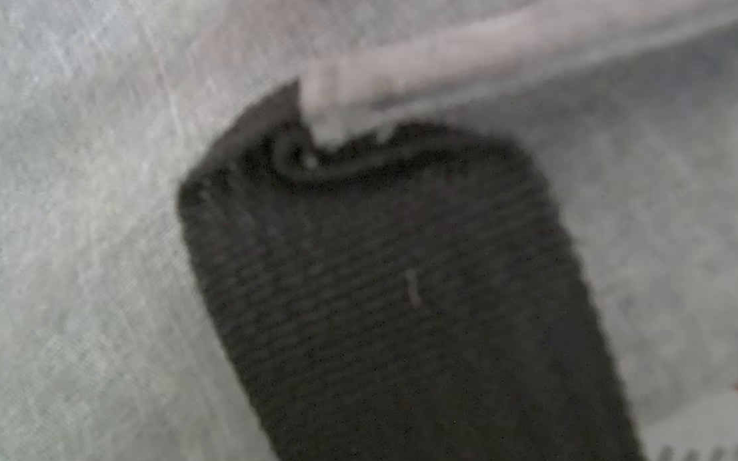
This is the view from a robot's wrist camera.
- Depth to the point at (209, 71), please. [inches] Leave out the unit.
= 2.5
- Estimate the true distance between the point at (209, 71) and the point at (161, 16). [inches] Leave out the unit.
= 0.6
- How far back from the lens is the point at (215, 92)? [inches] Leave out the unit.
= 2.4
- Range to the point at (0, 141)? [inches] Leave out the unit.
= 3.0
